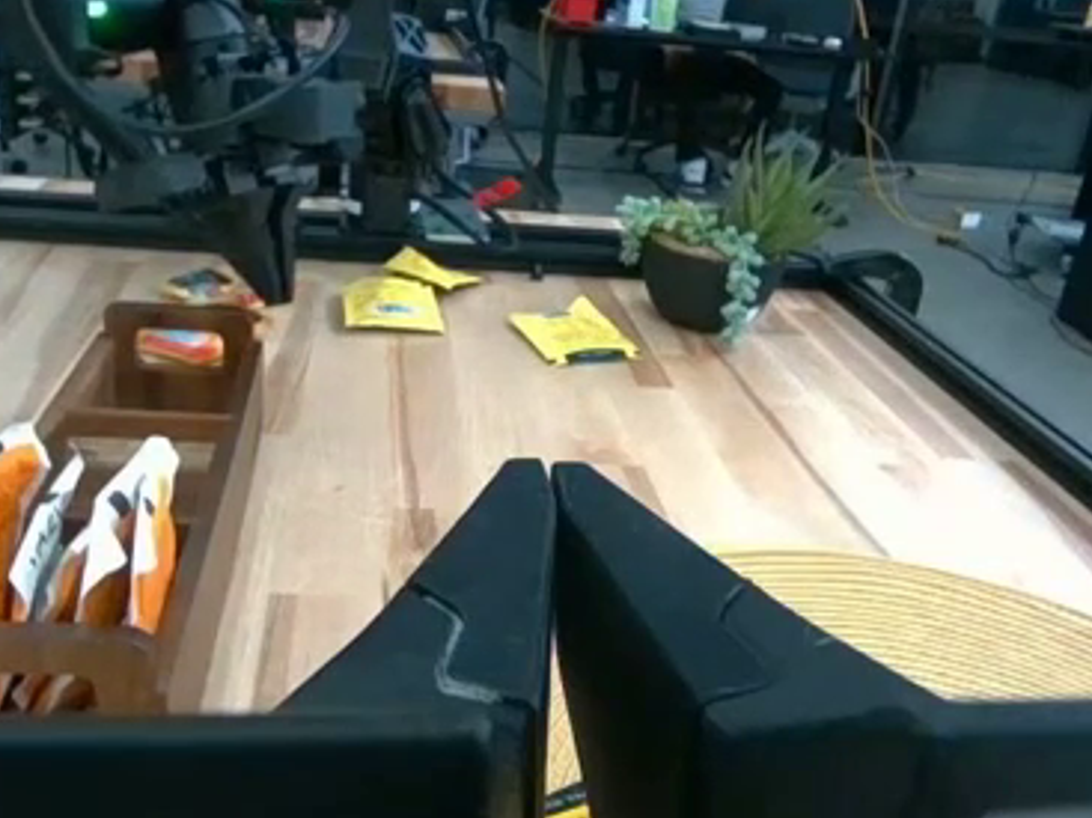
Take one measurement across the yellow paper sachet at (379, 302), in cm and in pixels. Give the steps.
True size ≈ 6.2 cm
Edges: (343, 301), (435, 306)
Apparent size = √((435 − 343)² + (306 − 301)²) = 92 px
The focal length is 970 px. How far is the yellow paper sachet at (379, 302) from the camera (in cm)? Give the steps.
Depth = focal length × true size / apparent size = 970 × 6.2 / 92 = 65.4 cm
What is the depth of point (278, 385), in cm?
54.4
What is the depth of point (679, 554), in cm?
8.0
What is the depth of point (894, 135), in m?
4.68
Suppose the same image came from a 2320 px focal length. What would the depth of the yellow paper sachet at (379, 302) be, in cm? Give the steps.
Depth = focal length × true size / apparent size = 2320 × 6.2 / 92 = 156.3 cm
